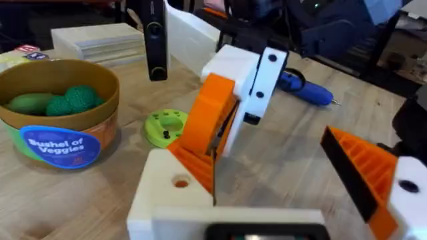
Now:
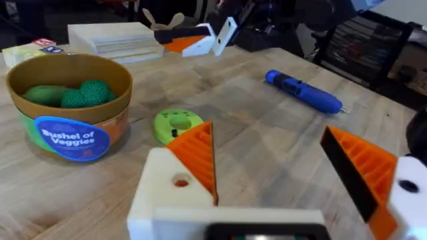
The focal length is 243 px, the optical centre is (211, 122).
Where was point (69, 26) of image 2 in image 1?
[52, 31]
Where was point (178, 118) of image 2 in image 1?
[169, 119]
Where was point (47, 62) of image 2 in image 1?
[31, 69]
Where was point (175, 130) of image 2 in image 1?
[166, 131]
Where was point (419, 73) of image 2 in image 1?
[408, 59]
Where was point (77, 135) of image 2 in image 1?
[65, 143]
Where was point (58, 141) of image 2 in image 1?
[46, 150]
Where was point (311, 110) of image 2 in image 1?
[303, 103]
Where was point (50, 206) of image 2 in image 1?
[42, 217]
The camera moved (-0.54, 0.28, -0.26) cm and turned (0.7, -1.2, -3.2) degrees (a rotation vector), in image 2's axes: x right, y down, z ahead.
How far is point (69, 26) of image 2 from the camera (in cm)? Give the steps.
Same point in image 1: (52, 31)
Lens distortion: small
Corrected for the turn = (52, 31) rotated by (-0.7, 1.2, 3.2) degrees = (65, 27)
Disparity in x = 65 - 69 = -4 px, too small to triangulate
Estimated depth ≈ 54.5 cm
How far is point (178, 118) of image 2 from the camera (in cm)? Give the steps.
Same point in image 1: (169, 119)
Lens distortion: small
Corrected for the turn = (169, 119) rotated by (-0.7, 1.2, 3.2) degrees = (174, 120)
Disparity in x = 174 - 178 = -4 px, too small to triangulate
Estimated depth ≈ 42.8 cm
